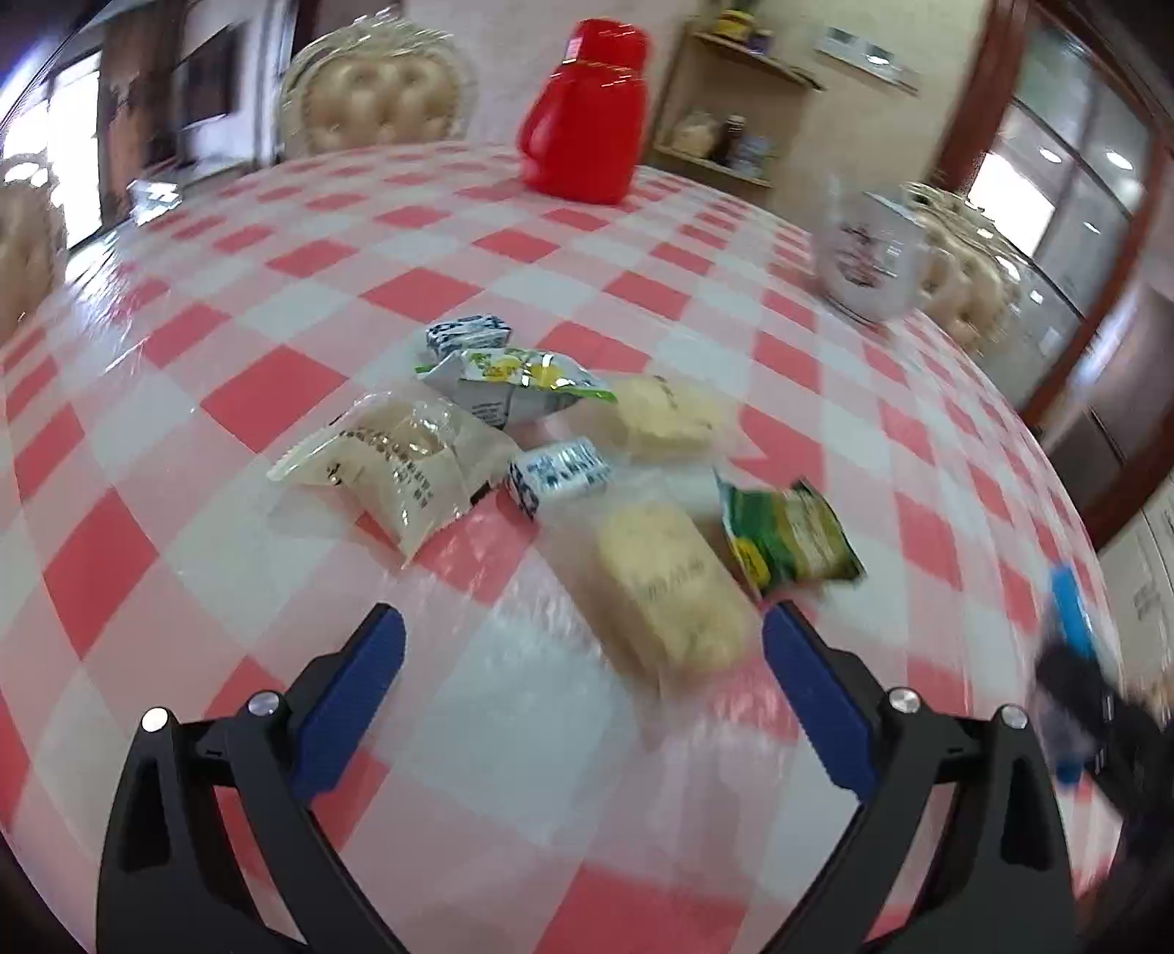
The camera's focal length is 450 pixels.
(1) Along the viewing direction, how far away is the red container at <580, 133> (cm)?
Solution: 37.8
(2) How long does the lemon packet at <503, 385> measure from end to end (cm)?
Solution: 6.4
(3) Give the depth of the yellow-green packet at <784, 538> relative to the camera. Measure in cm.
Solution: 15.5
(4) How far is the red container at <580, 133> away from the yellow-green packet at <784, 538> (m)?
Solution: 0.457
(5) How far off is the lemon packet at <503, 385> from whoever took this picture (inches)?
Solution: 6.2
